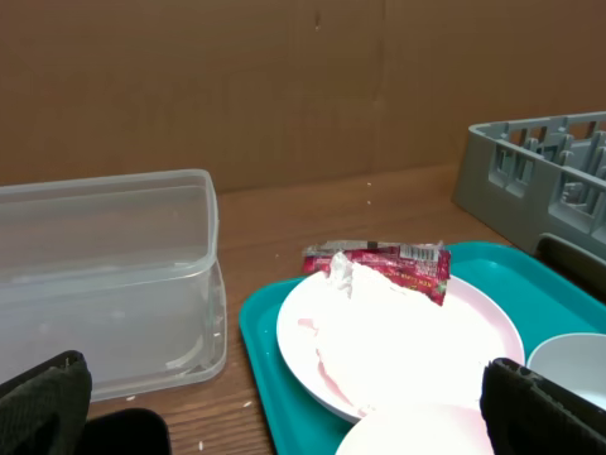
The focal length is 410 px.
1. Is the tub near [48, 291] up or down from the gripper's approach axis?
down
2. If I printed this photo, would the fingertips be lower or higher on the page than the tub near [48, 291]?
lower
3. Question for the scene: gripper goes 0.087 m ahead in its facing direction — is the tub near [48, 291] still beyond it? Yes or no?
yes
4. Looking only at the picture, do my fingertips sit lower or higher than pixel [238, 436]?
higher
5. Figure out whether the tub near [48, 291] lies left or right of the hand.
left
